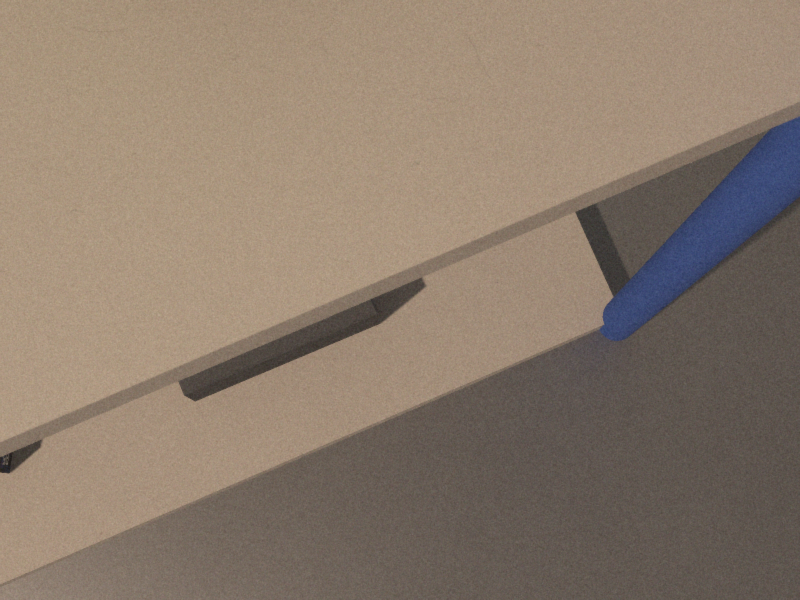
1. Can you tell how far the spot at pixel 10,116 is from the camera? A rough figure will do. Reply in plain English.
Its depth is about 0.24 m.
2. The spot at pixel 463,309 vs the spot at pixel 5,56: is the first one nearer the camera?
No
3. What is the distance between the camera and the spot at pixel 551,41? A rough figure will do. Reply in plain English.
Roughly 0.24 m from the viewpoint.
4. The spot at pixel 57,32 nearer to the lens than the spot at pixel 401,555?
Yes
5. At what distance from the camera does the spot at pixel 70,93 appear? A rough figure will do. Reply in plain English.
Depth: 0.24 m.
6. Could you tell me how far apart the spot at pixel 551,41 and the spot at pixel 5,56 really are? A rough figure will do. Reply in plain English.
My estimate is 0.08 m.
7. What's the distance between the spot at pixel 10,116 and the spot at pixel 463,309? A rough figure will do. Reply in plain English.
roughly 0.32 m
